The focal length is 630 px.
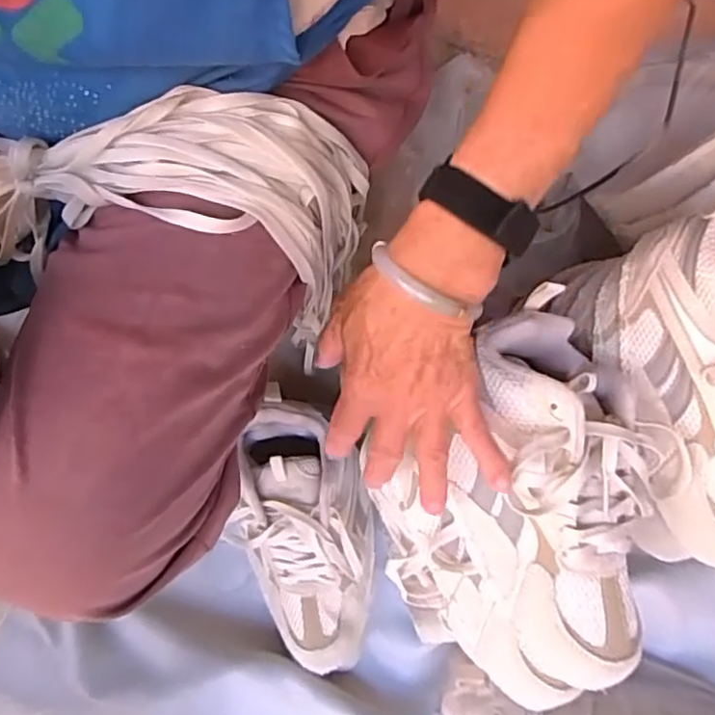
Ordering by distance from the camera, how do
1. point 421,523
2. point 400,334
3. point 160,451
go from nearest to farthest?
point 160,451, point 400,334, point 421,523

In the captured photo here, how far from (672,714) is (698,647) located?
110 millimetres

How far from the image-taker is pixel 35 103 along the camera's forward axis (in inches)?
11.62

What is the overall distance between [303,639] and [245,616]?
2.70 inches

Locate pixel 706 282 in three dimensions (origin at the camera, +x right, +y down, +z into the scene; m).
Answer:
(0.207, -0.053, 0.422)

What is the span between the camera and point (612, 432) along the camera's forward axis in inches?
16.66

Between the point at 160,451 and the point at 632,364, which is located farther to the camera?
the point at 632,364

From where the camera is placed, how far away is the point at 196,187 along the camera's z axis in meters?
0.301

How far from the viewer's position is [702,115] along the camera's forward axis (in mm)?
597

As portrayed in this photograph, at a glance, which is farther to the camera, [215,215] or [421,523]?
[421,523]

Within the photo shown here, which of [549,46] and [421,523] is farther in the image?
[421,523]

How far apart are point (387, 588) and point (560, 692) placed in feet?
0.749

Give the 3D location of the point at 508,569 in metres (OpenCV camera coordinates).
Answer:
(0.086, 0.124, 0.441)

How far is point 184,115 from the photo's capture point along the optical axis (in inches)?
11.99

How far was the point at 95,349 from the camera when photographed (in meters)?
0.273

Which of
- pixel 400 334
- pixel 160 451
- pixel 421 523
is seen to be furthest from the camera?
pixel 421 523

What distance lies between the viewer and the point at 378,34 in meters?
0.350

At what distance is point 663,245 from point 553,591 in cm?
22.9

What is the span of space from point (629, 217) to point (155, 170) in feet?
1.590

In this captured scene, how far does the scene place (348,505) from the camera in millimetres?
593

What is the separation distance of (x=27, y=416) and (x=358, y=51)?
0.262 metres

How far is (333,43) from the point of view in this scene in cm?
33.6

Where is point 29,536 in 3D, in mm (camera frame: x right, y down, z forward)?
(-137, 71, 255)
